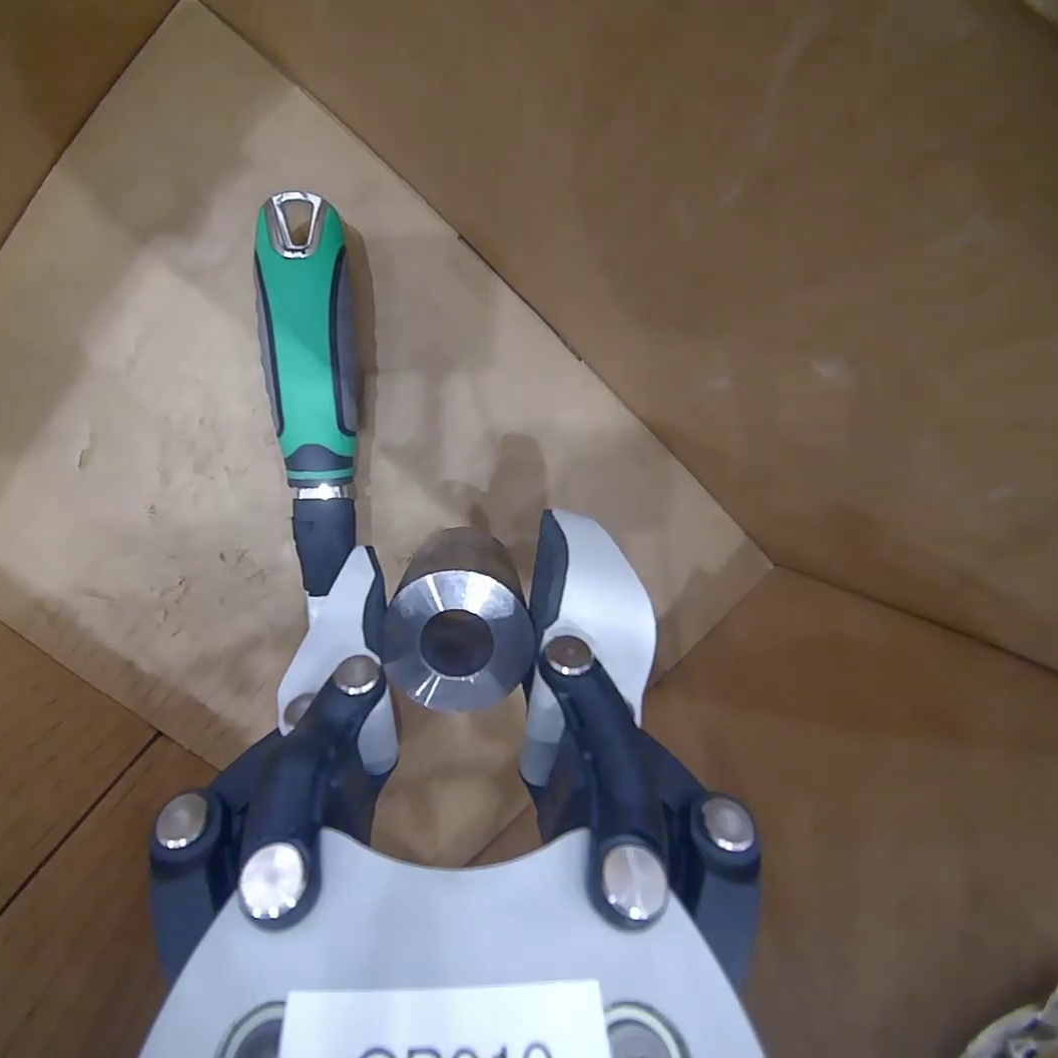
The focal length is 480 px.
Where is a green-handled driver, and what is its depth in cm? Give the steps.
Pixel: (302, 266)
Opposite edges: (271, 409), (357, 399)
Size in the image = sqrt((357 - 271)**2 + (409 - 399)**2) = 87 px
Actual size ~ 2.6 cm
Depth = focal length * actual size / size in the image = 480 * 2.6 / 87 = 14.3 cm
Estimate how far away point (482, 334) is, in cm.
16.4
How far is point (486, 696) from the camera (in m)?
0.11
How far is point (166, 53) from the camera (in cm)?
13.7
